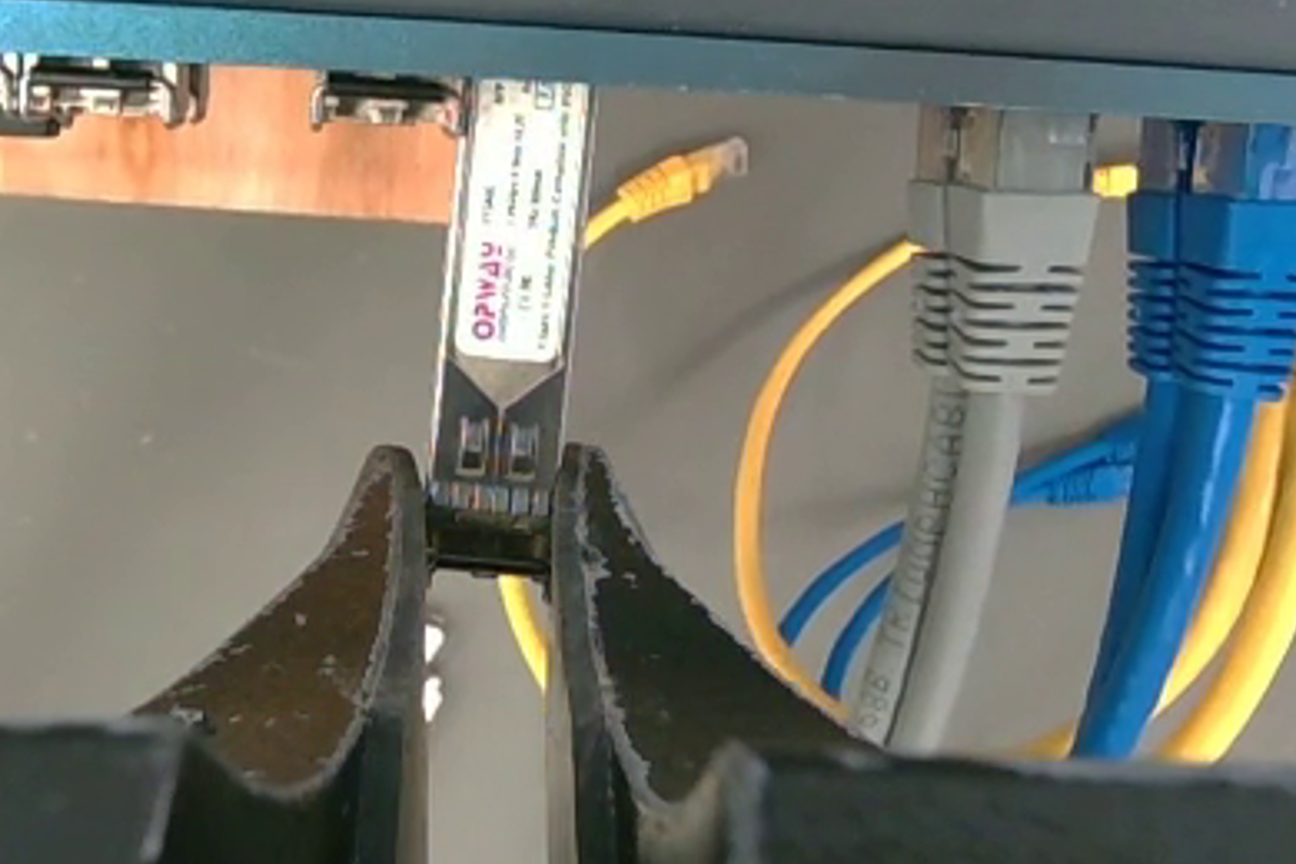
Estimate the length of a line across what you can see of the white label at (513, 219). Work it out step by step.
True size ≈ 1.1 cm
Edges: (462, 216), (578, 225)
Apparent size = √((578 − 462)² + (225 − 216)²) = 116 px
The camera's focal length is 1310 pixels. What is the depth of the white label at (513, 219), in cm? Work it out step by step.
Distance = focal length × true size / apparent size = 1310 × 1.1 / 116 = 12.4 cm
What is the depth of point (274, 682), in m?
0.081
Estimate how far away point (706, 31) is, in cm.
11.5
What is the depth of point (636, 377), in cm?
41.9
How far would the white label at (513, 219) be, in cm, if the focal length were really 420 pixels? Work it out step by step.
Distance = focal length × true size / apparent size = 420 × 1.1 / 116 = 4.0 cm
